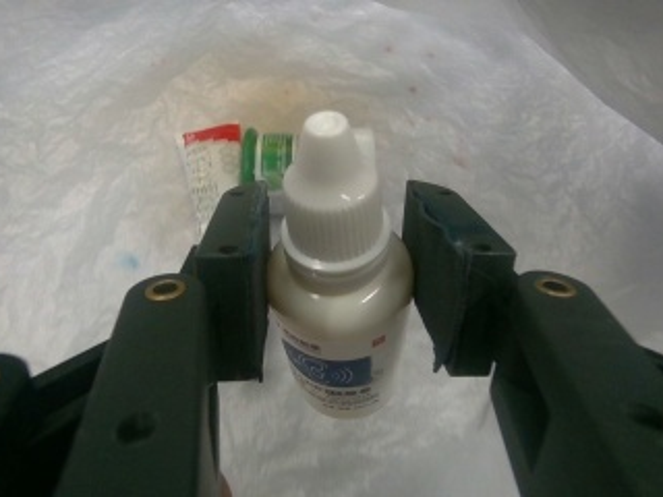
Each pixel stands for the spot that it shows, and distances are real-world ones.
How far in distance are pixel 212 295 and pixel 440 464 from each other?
11.8 centimetres

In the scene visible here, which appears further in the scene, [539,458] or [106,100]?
[106,100]

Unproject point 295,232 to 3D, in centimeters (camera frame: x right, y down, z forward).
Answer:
(-0.8, -0.3, 9.4)

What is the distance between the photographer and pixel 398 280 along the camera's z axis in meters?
0.103

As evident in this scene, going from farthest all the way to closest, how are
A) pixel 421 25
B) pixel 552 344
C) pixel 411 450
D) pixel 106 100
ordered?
1. pixel 421 25
2. pixel 106 100
3. pixel 411 450
4. pixel 552 344

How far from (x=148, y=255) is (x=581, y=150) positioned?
0.226 meters

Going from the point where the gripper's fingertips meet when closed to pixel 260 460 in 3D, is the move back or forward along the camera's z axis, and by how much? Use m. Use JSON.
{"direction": "forward", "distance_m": 0.047}

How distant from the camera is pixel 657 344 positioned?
0.613ft

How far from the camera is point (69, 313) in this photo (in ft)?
0.577

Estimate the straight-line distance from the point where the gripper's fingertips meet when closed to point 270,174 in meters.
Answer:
0.084

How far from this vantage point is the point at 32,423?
0.200ft

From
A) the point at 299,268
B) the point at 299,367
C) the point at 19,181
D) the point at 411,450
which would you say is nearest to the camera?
the point at 299,268

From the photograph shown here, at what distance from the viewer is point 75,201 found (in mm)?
204

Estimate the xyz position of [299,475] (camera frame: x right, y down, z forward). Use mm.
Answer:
(-11, 78, 153)

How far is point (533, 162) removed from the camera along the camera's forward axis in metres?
0.238

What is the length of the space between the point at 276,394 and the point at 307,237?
0.310 ft

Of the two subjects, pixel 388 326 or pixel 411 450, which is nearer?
pixel 388 326

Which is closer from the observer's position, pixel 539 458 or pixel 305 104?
pixel 539 458

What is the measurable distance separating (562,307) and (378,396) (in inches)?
2.59

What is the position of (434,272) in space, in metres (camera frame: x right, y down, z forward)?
(0.021, 0.005, 0.095)

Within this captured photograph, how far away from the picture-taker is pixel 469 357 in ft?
0.294

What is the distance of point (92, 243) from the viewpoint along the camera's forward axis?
19.3 centimetres

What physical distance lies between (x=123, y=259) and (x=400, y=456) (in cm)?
13.7

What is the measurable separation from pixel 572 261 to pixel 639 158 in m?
0.084

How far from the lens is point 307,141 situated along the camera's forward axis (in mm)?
87

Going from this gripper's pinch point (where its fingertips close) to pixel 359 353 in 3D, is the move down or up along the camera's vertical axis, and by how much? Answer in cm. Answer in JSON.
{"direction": "down", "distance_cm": 2.8}

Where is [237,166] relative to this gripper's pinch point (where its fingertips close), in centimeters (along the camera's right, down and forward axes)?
(-4.5, -3.4, 10.2)
